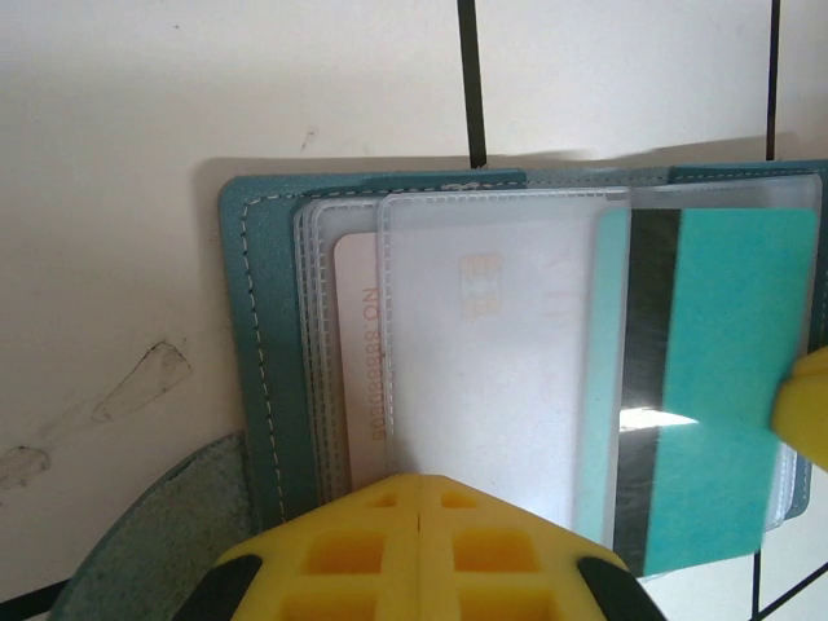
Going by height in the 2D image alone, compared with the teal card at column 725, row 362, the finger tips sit lower.
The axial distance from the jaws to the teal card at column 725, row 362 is 0.029 m.
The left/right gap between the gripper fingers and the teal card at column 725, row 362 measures 0.069 m right.
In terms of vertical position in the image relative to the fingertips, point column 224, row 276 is further up.
